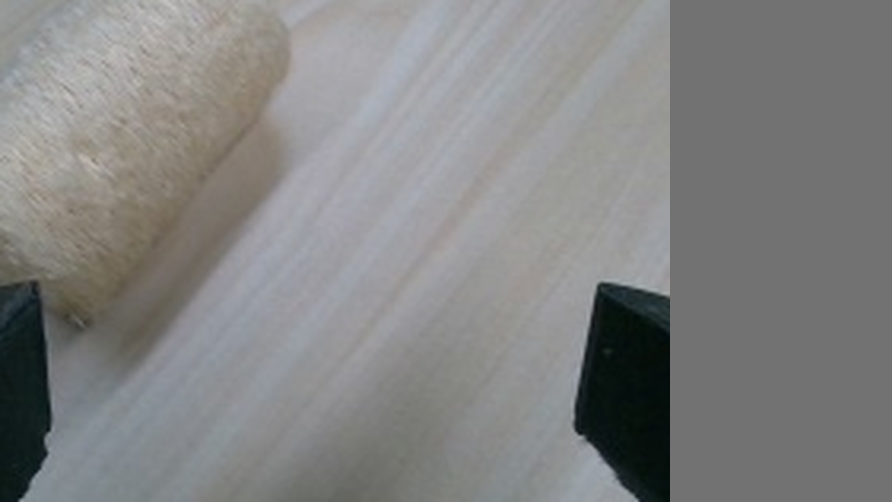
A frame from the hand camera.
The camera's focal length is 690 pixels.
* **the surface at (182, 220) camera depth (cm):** 17.2
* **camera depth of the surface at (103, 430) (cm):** 14.8
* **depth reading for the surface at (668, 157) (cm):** 18.6
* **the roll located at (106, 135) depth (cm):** 13.1
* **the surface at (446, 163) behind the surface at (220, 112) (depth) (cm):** 3.2
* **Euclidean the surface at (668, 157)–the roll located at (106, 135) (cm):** 14.0
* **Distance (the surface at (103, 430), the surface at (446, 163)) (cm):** 10.7
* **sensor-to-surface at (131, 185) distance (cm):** 13.7
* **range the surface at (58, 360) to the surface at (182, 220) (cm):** 4.6
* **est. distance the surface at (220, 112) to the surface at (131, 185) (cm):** 2.7
